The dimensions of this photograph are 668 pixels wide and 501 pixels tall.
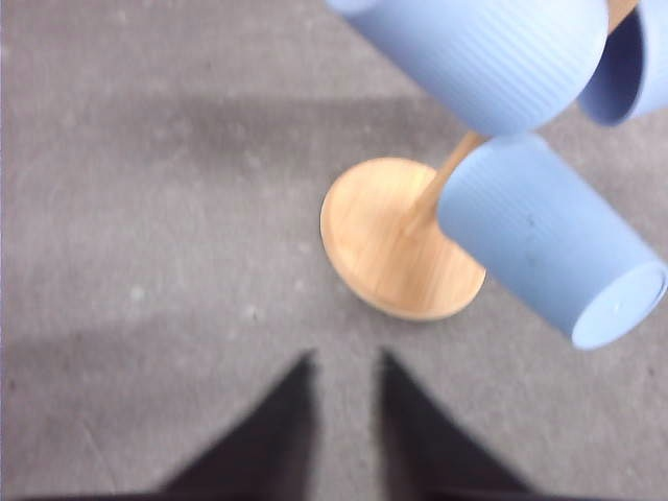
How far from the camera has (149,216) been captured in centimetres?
35.5

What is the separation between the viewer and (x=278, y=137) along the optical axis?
0.428 m

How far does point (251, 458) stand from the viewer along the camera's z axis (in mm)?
77

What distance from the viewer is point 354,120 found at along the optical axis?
466 millimetres

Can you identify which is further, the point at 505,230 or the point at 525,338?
the point at 525,338

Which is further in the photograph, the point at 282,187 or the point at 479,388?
the point at 282,187

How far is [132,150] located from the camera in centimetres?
37.7

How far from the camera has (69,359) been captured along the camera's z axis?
0.294 m

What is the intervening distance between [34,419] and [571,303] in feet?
0.983

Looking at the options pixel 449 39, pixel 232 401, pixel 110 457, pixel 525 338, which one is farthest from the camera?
pixel 525 338

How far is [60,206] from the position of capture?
33.8cm

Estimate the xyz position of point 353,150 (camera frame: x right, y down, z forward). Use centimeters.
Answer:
(0.6, -9.3, 44.7)

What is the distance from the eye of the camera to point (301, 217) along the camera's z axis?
1.293 ft

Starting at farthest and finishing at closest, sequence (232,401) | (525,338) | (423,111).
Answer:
(423,111)
(525,338)
(232,401)

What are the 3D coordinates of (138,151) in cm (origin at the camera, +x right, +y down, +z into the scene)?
(-16.6, -7.8, 37.8)

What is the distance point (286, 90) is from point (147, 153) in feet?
0.489

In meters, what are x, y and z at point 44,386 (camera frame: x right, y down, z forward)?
(-0.180, 0.081, 0.283)

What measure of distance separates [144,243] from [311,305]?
0.422ft

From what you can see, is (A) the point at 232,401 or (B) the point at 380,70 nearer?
(A) the point at 232,401

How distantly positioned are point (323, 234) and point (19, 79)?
0.887ft

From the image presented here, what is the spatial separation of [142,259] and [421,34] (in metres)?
0.250

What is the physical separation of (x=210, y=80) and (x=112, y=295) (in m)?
0.221

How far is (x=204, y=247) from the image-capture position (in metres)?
0.356
